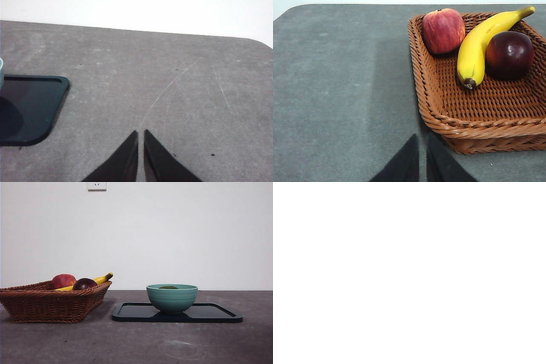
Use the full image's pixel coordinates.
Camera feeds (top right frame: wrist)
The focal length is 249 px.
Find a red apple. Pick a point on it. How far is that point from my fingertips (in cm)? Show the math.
Where the fingertips would meet: pixel (424, 141), depth ~ 12.3 cm
Red apple: pixel (444, 30), depth ~ 38.1 cm
Ahead = object depth - fingertip depth = 38.1 - 12.3 = 25.8 cm
Right of the fingertips ~ 3.2 cm
Down from the fingertips ~ -10.7 cm
Distance = sqrt(ahead**2 + right**2 + down**2) = sqrt(25.8**2 + 3.2**2 + (-10.7)**2) = 28.1 cm
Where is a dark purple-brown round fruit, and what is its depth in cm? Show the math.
Pixel: (510, 54)
Opposite edges: (509, 31), (509, 79)
Apparent size = 79 - 31 = 48 px
Physical size ~ 6.8 cm
Distance from the camera = focal length * physical size / apparent size = 249 * 6.8 / 48 = 35.3 cm
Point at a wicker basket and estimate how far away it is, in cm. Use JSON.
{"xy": [501, 113], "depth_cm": 30.4}
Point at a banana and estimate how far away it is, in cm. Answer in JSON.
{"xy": [479, 45], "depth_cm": 36.9}
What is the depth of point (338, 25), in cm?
55.9
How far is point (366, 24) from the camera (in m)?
0.57
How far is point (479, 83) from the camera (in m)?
0.32
